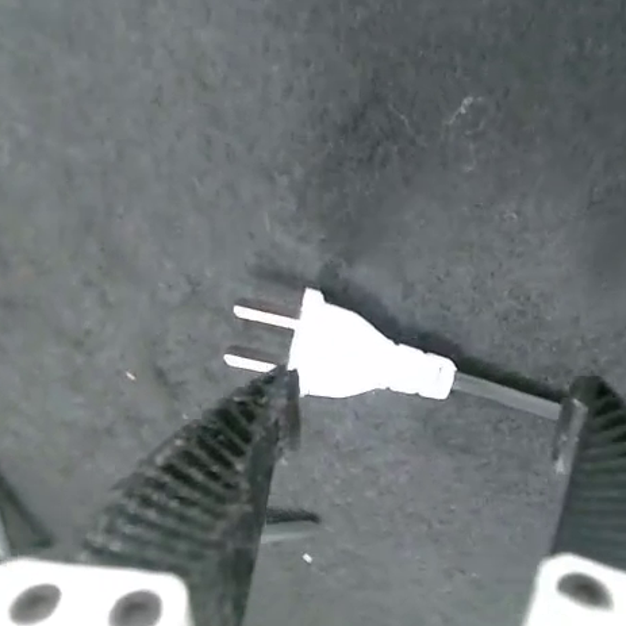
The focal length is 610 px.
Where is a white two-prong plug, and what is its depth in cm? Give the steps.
Position in the image: (353, 358)
Endpoints: (316, 397), (359, 315)
Size in the image = sqrt((359 - 316)**2 + (397 - 315)**2) = 93 px
True size ~ 2.2 cm
Depth = focal length * true size / size in the image = 610 * 2.2 / 93 = 14.4 cm
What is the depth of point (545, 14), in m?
0.116
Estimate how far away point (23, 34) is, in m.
0.125
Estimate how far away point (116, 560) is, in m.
0.080
